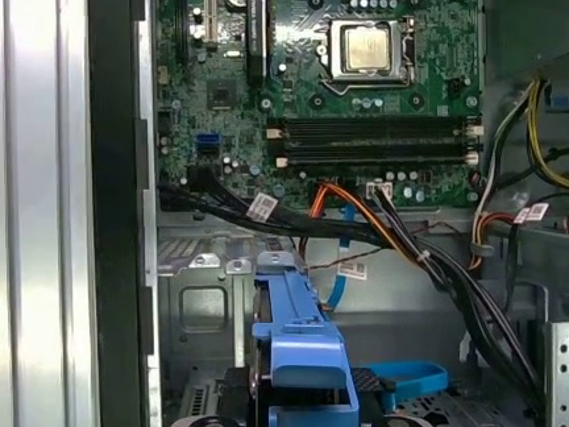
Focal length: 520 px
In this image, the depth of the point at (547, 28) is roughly 32.9 centimeters.
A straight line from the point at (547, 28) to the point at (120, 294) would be 30.0 centimeters long.
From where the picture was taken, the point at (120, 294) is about 23.5 centimeters away.
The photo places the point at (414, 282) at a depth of 43.1 centimeters.
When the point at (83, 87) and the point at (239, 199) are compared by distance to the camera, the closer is the point at (239, 199).
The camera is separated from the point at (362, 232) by 35.2 centimeters.
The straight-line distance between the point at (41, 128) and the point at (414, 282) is 32.1 centimeters.
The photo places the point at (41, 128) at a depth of 39.6 centimeters.
